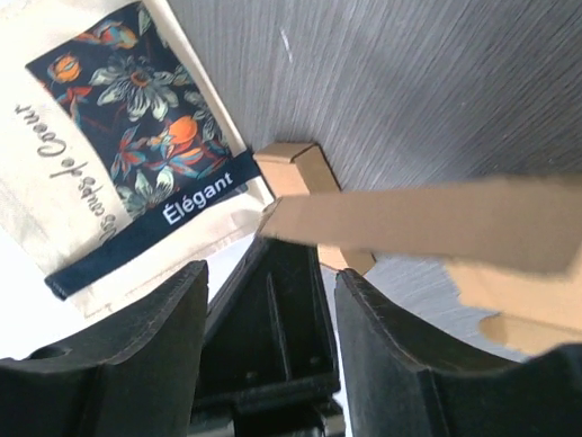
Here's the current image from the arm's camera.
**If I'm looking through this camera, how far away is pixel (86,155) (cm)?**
About 40 cm.

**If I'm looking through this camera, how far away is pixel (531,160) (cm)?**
About 21 cm.

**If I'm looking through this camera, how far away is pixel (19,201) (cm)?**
About 37 cm.

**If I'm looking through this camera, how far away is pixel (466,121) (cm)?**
About 23 cm.

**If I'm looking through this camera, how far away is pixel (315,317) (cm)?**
About 20 cm.

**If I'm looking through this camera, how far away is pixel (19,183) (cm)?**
About 37 cm.

